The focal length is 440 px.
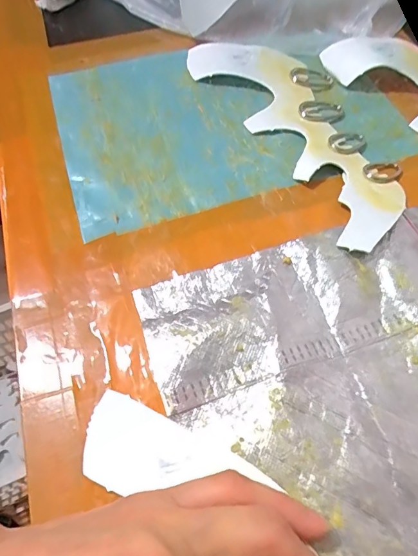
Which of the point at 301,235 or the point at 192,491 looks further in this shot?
the point at 301,235

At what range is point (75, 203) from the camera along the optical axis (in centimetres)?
27.2

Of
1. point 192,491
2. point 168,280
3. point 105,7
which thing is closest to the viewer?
point 192,491

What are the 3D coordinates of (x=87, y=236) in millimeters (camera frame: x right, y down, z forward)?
(-74, -25, 267)

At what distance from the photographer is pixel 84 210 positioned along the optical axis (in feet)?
0.890

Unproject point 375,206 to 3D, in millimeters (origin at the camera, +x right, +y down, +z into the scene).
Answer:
(100, -43, 260)

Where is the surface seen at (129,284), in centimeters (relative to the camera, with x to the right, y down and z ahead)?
(-4.5, 0.3, 24.6)

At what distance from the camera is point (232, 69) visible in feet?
1.108

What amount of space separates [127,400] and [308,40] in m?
0.333

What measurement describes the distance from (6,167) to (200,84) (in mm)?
160

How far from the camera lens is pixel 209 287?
0.804 ft

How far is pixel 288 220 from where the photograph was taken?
26.8 cm

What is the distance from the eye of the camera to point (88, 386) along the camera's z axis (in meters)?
0.216

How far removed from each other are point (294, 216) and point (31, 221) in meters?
0.162

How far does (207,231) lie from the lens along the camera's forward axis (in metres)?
0.260

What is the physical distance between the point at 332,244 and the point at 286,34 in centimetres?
22.3

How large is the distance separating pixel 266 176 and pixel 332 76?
0.121 metres

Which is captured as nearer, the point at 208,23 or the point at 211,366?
the point at 211,366

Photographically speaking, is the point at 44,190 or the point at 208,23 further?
the point at 208,23

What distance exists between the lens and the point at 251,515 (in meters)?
0.157

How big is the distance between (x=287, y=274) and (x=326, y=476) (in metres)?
0.106

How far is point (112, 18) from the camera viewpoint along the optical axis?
423 millimetres

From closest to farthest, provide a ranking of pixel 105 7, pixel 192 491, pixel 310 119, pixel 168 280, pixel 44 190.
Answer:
1. pixel 192 491
2. pixel 168 280
3. pixel 44 190
4. pixel 310 119
5. pixel 105 7
